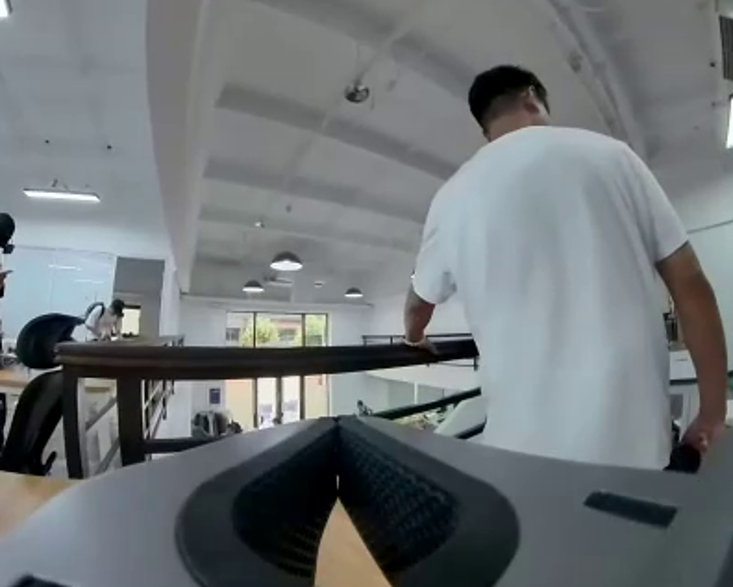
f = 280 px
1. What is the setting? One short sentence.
It is an upper level of a bright, white-walled indoor space.
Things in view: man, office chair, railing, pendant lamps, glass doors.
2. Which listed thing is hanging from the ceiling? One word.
Lamps
3. Pick the farther one: the spot at pixel <241, 108> or the spot at pixel <548, 439>.
The spot at pixel <241, 108> is more distant.
4. Which one is more distant from the lens: the spot at pixel <149, 223> or the spot at pixel <485, 245>?
That would be the spot at pixel <149, 223>.
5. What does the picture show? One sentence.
A person in a white T-shirt stands with their back to the camera, one hand on a dark railing, in a bright indoor space.
6. Range to the spot at pixel <367, 312>? Use meters.
Around 6.9 m.
7. Looking at this photo, what's the depth of the dark railing at <263, 358>? Use meters.
The dark railing at <263, 358> sits about 0.7 m away.
